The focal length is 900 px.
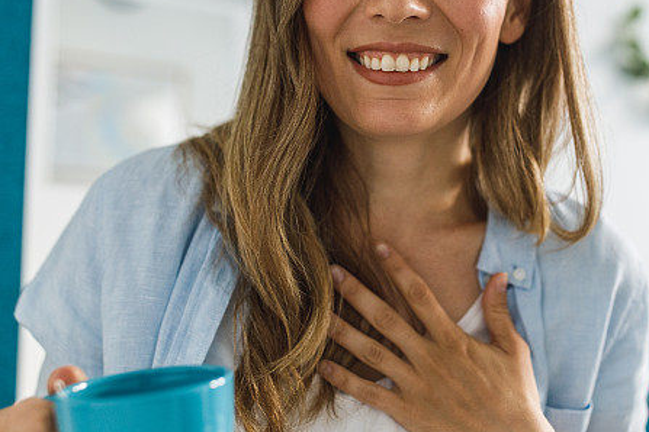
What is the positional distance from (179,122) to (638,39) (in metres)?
1.62

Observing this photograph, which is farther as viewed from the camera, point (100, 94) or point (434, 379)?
point (100, 94)

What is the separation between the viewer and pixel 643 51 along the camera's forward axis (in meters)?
2.95

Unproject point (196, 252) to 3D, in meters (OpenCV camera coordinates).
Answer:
(-0.13, 0.04, 0.92)

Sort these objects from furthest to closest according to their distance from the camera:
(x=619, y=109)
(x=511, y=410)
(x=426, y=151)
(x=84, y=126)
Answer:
(x=619, y=109) > (x=84, y=126) > (x=426, y=151) > (x=511, y=410)

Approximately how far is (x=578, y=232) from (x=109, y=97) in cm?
144

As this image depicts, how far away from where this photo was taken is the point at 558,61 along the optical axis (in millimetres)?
1039

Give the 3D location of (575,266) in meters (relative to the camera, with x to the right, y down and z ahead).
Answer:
(0.28, 0.06, 1.00)

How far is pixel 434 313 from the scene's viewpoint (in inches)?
36.3

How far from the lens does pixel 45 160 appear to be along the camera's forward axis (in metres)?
2.10

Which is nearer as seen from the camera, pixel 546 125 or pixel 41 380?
pixel 41 380

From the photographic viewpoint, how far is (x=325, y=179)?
103cm

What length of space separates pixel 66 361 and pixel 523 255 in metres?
0.49

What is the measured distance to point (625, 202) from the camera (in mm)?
2898

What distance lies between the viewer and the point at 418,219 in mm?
1055

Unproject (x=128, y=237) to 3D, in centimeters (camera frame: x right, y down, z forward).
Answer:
(-19, 2, 92)

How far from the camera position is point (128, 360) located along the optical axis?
882 mm

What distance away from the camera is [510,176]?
1052 millimetres

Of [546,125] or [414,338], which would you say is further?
[546,125]

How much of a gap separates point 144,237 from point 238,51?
1.44 meters

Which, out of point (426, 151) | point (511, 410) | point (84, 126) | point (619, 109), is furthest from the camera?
point (619, 109)

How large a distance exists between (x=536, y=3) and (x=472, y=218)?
268 mm

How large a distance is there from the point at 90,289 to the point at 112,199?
0.09m
